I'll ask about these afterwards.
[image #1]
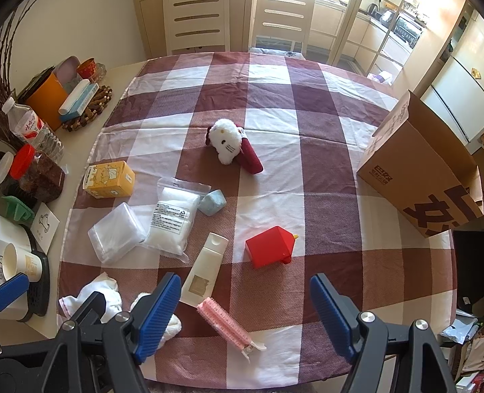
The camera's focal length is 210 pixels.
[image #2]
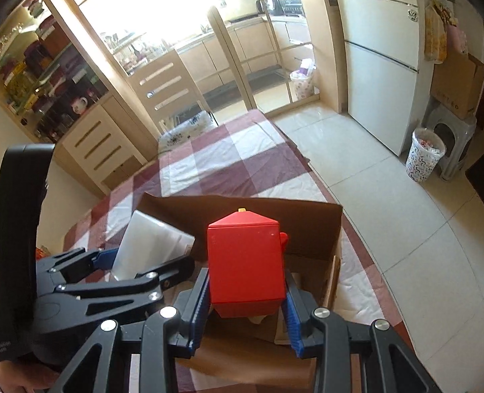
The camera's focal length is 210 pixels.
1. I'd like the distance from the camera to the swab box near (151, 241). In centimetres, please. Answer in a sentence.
From the lens, the swab box near (151, 241) is about 14.9 cm away.
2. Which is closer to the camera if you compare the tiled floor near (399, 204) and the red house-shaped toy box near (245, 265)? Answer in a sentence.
Between the tiled floor near (399, 204) and the red house-shaped toy box near (245, 265), the one closer to the camera is the red house-shaped toy box.
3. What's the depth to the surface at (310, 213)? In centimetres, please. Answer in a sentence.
In camera coordinates, the surface at (310, 213) has a depth of 17.1 cm.
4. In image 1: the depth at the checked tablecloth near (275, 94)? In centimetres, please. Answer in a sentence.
Measured from the camera, the checked tablecloth near (275, 94) is 43.4 cm away.
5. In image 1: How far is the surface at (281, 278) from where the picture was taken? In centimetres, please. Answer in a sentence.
From where the picture was taken, the surface at (281, 278) is about 27.2 cm away.
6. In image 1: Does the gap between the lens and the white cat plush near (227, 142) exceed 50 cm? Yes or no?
No
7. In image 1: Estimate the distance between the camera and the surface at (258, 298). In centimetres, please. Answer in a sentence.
From the lens, the surface at (258, 298) is about 25.8 cm away.
